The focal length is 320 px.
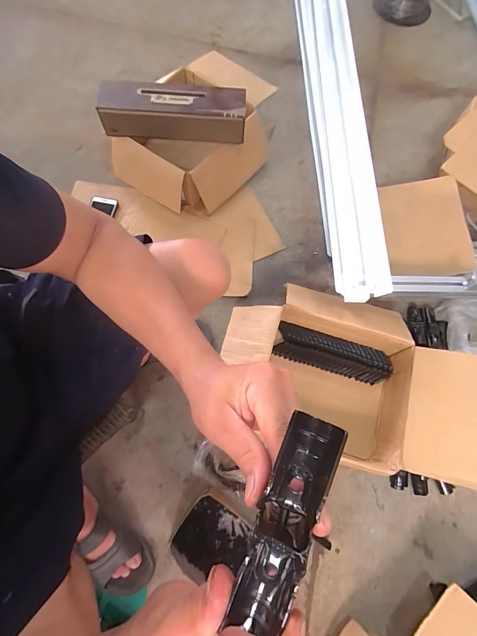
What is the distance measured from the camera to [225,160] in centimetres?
92.2

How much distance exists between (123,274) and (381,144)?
3.776ft

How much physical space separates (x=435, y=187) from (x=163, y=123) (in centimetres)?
79.1

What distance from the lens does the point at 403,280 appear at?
0.760m

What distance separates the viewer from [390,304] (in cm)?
92.6

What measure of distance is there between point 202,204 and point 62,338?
0.621 m

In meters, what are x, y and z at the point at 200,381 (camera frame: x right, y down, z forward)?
(-0.034, 0.056, 0.280)

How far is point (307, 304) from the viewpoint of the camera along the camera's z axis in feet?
2.491

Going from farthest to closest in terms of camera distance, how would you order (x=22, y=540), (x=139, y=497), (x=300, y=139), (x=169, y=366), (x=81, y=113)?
(x=81, y=113)
(x=300, y=139)
(x=139, y=497)
(x=22, y=540)
(x=169, y=366)

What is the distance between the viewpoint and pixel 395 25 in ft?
4.496

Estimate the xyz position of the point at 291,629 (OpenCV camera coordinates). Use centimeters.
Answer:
(2.8, 16.4, 16.7)

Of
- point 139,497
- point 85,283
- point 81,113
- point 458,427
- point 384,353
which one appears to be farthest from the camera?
point 81,113

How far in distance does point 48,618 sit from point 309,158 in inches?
47.68

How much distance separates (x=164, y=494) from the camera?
2.382 ft

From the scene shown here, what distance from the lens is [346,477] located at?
0.734 metres

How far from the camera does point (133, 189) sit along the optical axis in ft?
3.324

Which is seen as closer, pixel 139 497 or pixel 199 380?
pixel 199 380

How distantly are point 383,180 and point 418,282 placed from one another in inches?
18.39

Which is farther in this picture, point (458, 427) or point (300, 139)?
point (300, 139)

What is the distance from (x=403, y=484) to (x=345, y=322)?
396 millimetres

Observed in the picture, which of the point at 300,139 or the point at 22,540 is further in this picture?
the point at 300,139

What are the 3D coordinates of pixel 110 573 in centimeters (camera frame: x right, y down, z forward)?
(-25.7, 51.4, 63.9)

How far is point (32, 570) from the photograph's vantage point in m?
0.411
